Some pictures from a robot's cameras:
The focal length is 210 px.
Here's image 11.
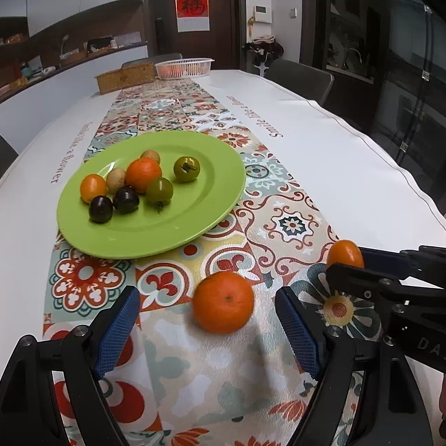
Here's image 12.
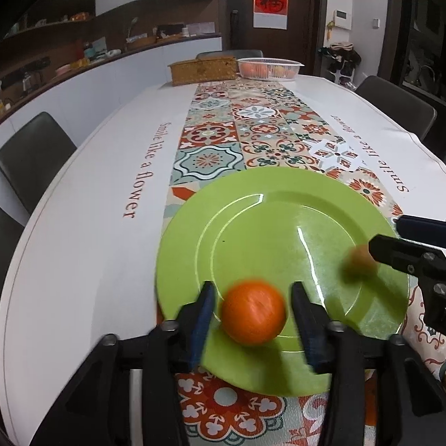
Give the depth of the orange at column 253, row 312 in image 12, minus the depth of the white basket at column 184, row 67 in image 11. -56.7 centimetres
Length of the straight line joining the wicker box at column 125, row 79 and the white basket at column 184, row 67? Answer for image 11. 25.6 centimetres
